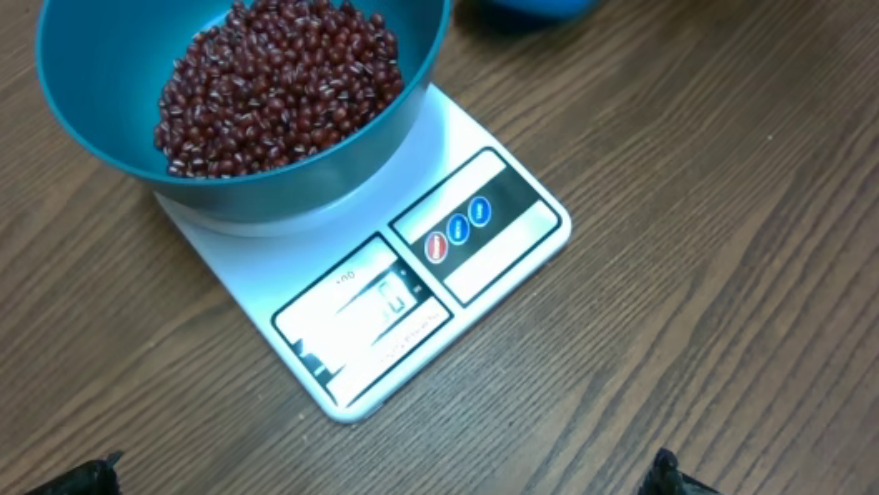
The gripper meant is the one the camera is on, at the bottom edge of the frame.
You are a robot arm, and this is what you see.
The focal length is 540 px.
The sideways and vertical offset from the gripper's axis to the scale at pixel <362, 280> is 0.012 meters left and 0.032 meters down.
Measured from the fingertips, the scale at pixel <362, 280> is 0.168 meters away.
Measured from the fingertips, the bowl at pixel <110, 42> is 0.252 meters away.
